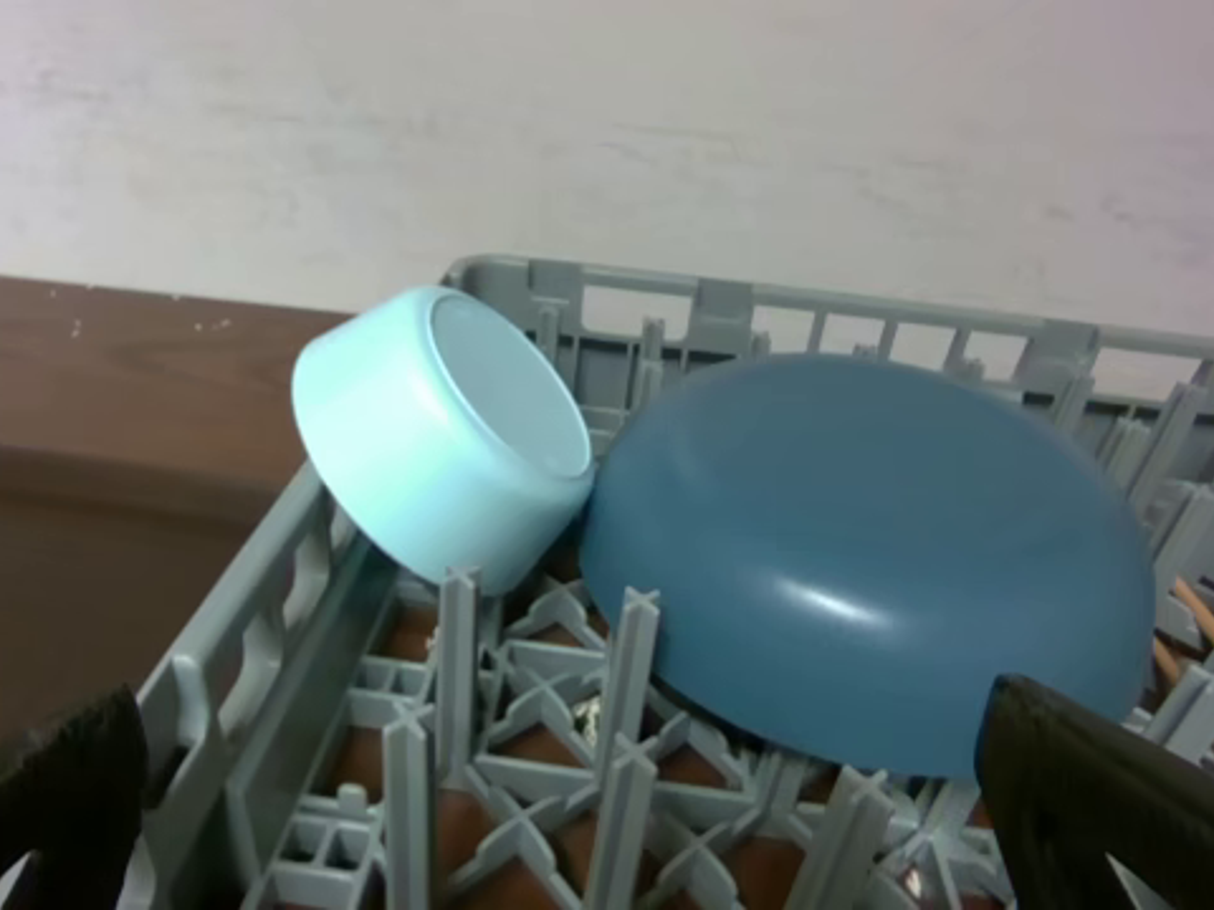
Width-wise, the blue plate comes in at 7.0 inches.
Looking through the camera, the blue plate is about 9.5 inches away.
